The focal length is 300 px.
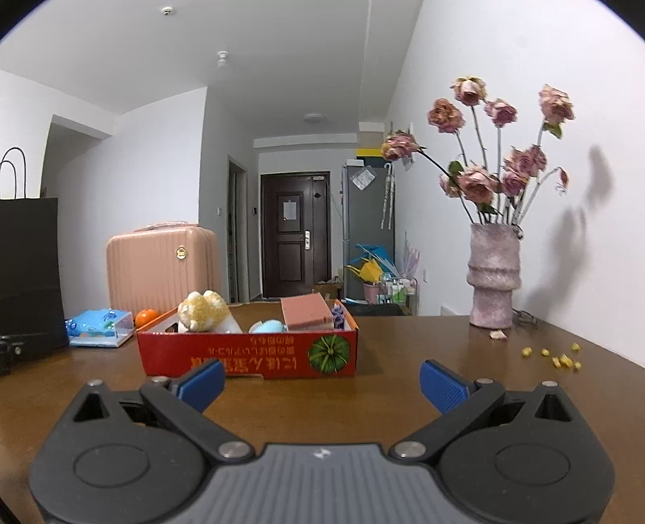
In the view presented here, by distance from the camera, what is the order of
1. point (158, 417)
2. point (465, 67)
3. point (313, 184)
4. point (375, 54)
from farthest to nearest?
point (313, 184)
point (375, 54)
point (465, 67)
point (158, 417)

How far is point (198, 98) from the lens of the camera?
254.7cm

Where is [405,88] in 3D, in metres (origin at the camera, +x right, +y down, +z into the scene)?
(0.712, -1.760, 2.097)

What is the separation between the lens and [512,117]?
16.28 inches

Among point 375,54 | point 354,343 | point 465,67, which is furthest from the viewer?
point 375,54

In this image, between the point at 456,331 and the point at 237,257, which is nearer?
the point at 456,331

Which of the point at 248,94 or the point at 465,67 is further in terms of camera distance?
the point at 248,94

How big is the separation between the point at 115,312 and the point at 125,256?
0.19m

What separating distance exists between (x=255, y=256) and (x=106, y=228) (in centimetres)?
244.9

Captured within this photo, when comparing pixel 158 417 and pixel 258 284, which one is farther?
pixel 258 284

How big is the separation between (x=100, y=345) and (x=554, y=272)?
1099 mm

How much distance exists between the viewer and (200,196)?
2771 mm

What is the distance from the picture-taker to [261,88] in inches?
107.41

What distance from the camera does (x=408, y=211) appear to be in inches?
95.72

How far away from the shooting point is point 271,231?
4984 millimetres

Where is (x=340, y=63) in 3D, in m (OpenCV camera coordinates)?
(0.157, -2.176, 2.261)

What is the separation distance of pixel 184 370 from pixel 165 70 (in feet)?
10.11

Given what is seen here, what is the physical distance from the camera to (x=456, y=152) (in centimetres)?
126.2

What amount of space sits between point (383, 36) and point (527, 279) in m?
2.16

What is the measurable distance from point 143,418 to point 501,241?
0.70 m

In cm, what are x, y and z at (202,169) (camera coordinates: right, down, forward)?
(-125.7, -126.5, 274.4)

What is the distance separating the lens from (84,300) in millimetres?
2971

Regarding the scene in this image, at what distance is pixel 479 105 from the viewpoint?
0.93 metres
